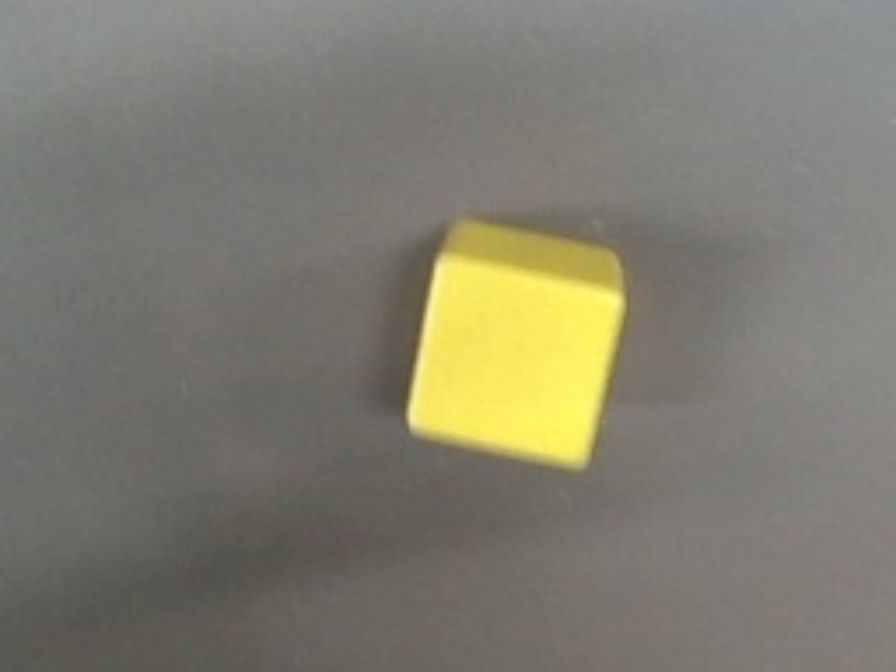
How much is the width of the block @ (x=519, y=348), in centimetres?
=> I'd put it at 5.3 cm.
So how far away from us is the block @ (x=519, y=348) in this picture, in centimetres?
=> 36.8 cm or so.
